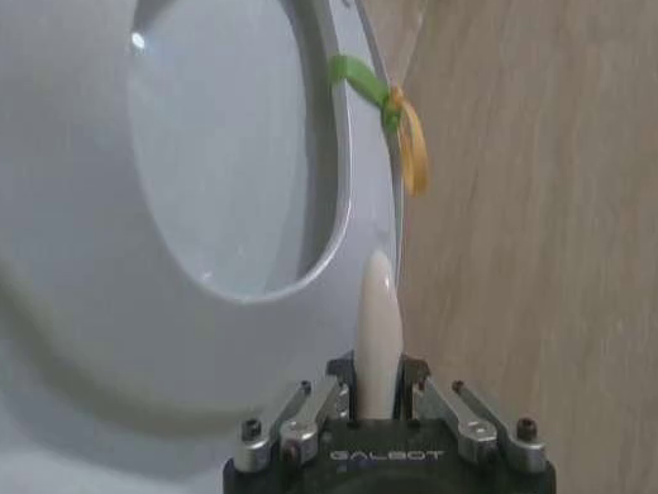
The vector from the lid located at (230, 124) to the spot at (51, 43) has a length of 0.174 metres.
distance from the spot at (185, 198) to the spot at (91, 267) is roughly 0.115 metres
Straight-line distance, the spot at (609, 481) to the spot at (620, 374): 0.107 metres.
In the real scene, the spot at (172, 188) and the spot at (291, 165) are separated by 0.132 metres, point to point.
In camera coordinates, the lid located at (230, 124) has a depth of 0.393 metres.
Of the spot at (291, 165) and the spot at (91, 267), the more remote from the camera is the spot at (291, 165).
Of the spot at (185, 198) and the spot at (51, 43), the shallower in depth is the spot at (51, 43).
